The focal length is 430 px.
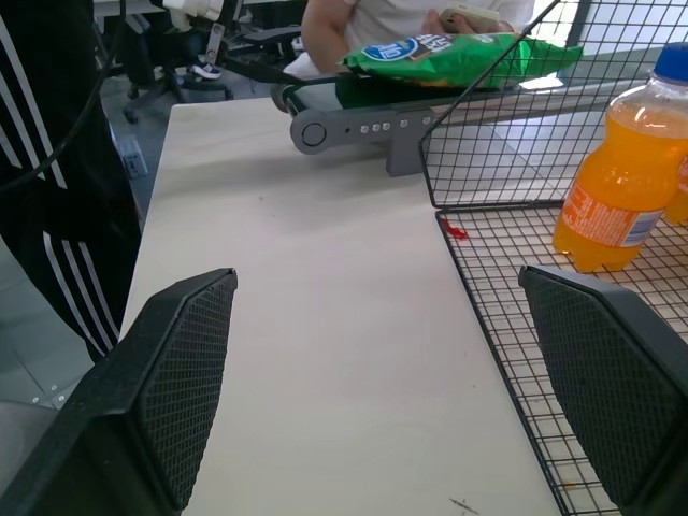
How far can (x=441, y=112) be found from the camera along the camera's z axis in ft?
1.32

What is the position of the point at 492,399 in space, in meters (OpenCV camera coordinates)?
(0.088, 0.082, 0.247)

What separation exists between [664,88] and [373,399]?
0.25m

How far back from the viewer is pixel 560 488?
0.688ft

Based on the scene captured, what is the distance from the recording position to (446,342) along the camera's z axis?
0.28 metres

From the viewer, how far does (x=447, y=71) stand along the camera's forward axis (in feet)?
1.28

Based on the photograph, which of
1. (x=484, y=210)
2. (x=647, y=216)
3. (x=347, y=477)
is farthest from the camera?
(x=484, y=210)

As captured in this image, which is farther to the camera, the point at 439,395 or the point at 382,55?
the point at 382,55

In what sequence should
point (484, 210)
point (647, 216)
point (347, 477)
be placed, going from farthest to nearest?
point (484, 210) → point (647, 216) → point (347, 477)

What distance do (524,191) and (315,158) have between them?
21.6 cm

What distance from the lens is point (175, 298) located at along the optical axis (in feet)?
0.25

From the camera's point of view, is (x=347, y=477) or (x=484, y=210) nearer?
(x=347, y=477)

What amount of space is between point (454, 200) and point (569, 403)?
334mm

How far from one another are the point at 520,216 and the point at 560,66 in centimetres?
16.7

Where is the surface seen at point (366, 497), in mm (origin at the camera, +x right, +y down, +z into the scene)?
(12, 117, 206)

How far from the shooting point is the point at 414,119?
396mm

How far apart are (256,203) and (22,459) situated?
26.5 cm

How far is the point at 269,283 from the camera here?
0.32m

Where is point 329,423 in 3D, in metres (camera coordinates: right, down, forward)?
(-0.007, 0.091, 0.234)

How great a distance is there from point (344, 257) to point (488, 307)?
0.376ft

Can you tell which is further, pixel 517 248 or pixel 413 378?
pixel 517 248

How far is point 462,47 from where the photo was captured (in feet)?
1.27

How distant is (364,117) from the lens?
0.38 meters
